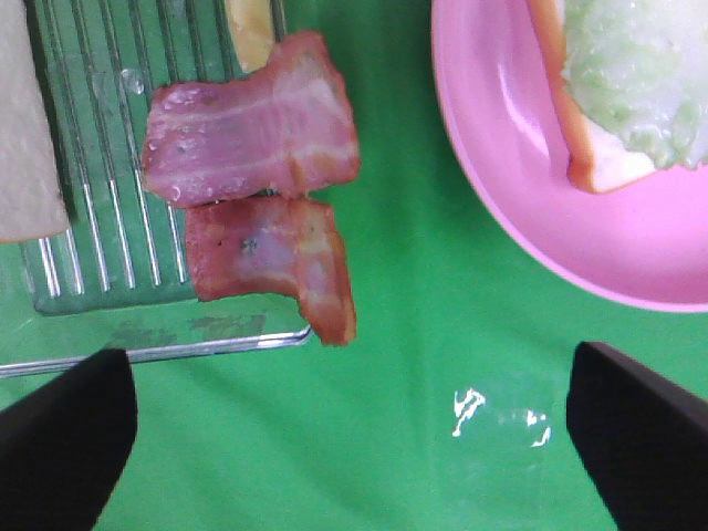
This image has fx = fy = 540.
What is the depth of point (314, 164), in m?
0.158
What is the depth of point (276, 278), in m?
0.237
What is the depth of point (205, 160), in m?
0.219
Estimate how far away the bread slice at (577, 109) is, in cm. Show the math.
Actual size ≈ 6.8 cm
Opposite edges: (536, 35), (620, 187)
Size in the image = √((620 − 536)² + (187 − 35)²) = 174 px
Distance from the camera = focal length × actual size ÷ size in the image = 540 × 6.8 ÷ 174 = 21.1 cm
